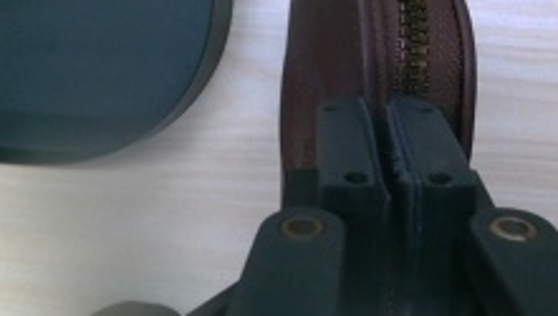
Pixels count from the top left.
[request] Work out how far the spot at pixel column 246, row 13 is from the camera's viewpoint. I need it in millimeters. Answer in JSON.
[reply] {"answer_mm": 248}
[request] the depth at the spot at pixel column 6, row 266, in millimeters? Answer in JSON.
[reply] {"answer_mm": 283}
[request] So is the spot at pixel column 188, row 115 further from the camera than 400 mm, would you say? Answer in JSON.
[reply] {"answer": false}
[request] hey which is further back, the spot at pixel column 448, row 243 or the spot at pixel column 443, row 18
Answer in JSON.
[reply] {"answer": "spot at pixel column 443, row 18"}
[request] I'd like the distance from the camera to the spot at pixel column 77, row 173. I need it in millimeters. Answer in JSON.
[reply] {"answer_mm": 271}
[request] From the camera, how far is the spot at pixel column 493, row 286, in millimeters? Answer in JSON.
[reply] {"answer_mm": 63}
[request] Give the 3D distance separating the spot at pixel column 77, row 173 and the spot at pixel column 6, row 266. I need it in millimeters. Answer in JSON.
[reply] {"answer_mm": 59}
